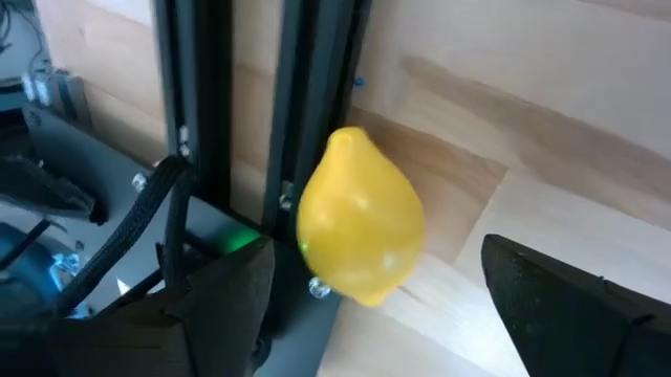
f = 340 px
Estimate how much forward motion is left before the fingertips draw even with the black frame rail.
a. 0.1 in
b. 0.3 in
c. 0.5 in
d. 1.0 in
d.
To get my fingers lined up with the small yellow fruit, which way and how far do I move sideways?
0.1 in to the left
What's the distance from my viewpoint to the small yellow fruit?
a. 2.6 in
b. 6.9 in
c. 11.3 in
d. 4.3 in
d.
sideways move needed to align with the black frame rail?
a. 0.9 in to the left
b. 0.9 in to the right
a.
